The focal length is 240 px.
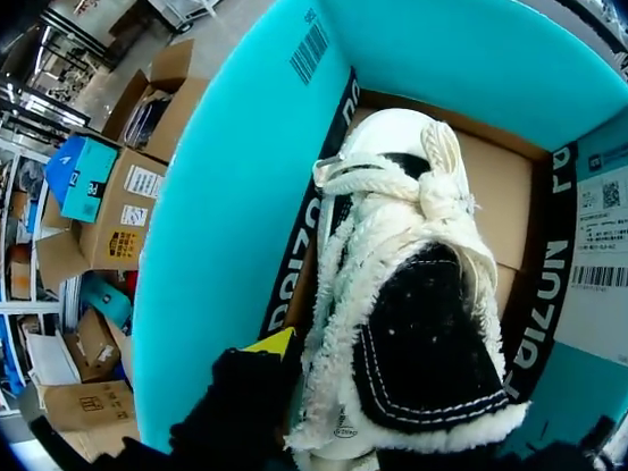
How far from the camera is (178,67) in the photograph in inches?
36.62

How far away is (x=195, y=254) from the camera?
0.261 ft

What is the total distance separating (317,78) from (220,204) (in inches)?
3.60

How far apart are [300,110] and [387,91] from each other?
107 mm

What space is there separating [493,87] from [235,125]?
17.3 centimetres

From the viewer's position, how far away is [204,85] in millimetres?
945

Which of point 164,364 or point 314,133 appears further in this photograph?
point 314,133

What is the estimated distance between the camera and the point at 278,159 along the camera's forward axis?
0.361 feet

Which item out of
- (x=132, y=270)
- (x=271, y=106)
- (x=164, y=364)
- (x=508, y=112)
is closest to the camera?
(x=164, y=364)

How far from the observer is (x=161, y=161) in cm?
92.9

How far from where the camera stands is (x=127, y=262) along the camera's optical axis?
0.815 meters

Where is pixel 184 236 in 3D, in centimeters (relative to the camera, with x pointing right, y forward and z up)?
(-4.4, 7.3, 0.0)

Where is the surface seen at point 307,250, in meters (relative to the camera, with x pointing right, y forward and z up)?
(-0.005, 0.166, -0.010)

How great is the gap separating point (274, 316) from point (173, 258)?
8.8cm

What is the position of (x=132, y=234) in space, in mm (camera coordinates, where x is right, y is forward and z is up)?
(-775, 809, 13)

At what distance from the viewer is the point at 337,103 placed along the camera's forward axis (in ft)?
0.485

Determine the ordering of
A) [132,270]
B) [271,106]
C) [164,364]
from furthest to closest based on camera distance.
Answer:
[132,270]
[271,106]
[164,364]

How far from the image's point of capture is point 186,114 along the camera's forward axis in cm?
94.1

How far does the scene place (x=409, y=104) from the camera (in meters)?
0.177

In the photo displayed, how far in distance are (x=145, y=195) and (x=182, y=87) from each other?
0.609m

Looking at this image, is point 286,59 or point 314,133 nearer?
point 286,59

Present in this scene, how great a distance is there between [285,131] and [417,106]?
0.452 feet
